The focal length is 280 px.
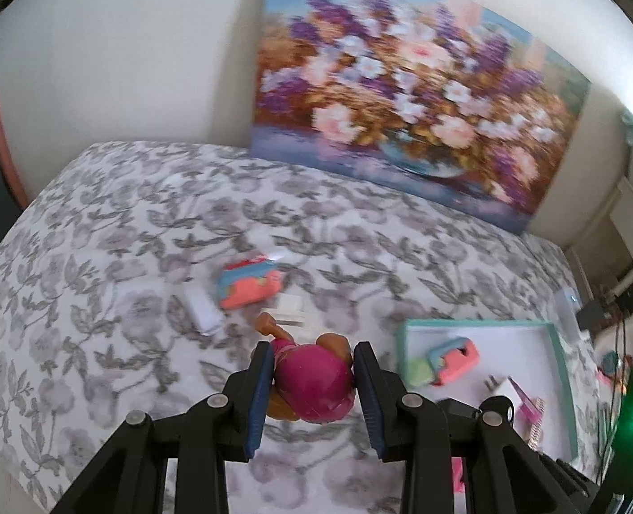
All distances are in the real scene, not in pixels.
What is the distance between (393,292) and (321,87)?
343 millimetres

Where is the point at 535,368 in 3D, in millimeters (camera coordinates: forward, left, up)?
(284, -325, -155)

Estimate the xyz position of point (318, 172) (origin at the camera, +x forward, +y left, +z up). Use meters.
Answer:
(0.483, -0.004, 0.155)

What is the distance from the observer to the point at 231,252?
1.128ft

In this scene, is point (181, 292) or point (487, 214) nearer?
point (181, 292)

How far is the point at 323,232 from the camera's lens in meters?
0.388

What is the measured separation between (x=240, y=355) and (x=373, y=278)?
7.40 inches

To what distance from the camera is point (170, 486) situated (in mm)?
156

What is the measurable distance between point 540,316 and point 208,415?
0.507 m

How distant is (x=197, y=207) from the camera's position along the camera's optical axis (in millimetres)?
392

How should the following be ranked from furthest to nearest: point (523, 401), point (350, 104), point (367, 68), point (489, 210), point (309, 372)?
point (489, 210)
point (350, 104)
point (367, 68)
point (523, 401)
point (309, 372)

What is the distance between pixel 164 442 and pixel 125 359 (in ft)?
0.819

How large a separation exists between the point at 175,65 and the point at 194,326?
54.0cm

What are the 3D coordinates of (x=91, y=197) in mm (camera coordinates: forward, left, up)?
(384, 426, 125)

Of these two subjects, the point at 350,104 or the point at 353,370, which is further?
the point at 350,104

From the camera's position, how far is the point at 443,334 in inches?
11.93

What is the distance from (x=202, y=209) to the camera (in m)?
0.389

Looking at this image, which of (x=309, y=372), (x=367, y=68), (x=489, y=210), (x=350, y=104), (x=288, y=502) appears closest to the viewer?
(x=309, y=372)

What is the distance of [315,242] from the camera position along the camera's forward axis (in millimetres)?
370

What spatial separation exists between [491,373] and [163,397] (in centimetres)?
38.4

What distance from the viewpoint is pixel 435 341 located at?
297 mm

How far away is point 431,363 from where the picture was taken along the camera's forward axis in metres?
0.262
